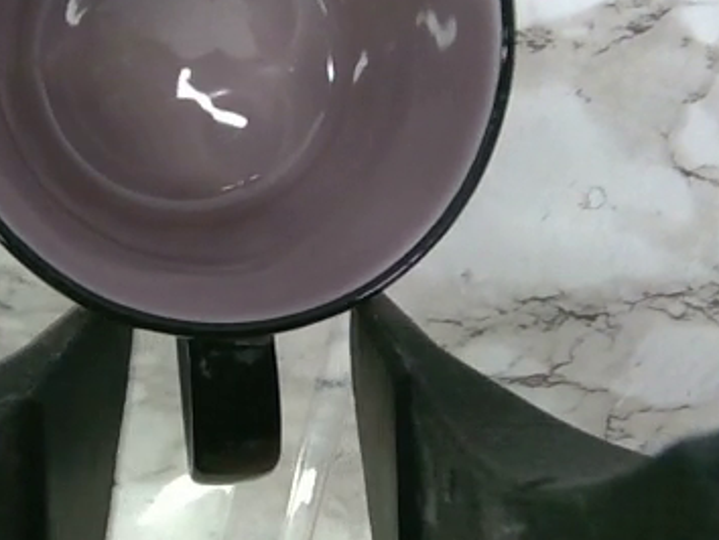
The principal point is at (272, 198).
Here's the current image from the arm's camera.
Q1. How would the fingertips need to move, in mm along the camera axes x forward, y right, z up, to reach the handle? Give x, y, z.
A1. (-7, -2, -12)

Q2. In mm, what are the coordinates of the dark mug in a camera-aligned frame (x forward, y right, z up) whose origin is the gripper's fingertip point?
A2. (7, -6, 57)

